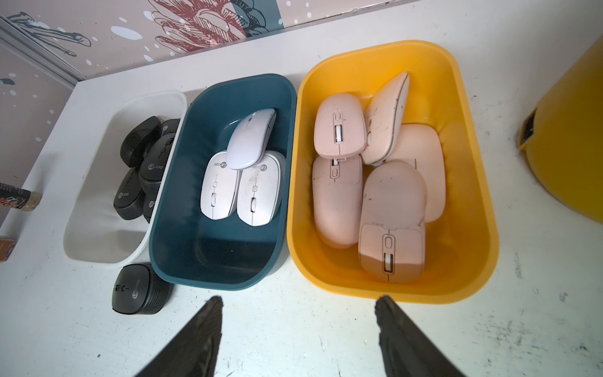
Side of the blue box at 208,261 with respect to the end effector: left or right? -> left
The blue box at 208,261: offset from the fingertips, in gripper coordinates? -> left 12.4 cm, then down 12.2 cm, then forward 14.8 cm
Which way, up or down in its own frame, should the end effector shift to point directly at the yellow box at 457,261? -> down
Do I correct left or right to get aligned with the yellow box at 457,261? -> right
